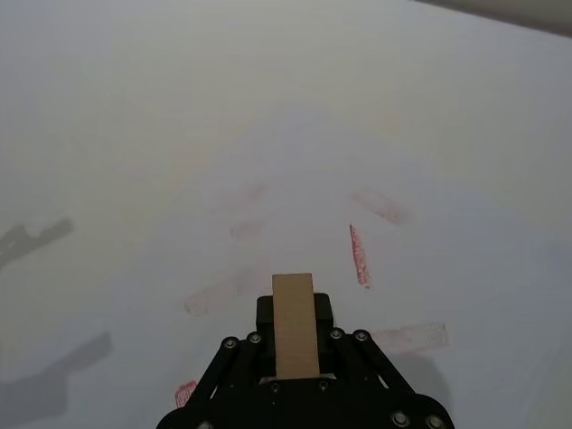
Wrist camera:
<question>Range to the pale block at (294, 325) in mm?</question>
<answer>Approximately 150 mm.</answer>
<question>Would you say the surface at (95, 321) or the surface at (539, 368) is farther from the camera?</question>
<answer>The surface at (95, 321) is deeper.</answer>
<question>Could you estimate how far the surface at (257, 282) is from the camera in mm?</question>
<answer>Roughly 202 mm from the viewpoint.</answer>
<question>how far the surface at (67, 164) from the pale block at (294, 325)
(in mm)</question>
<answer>Close to 215 mm.</answer>
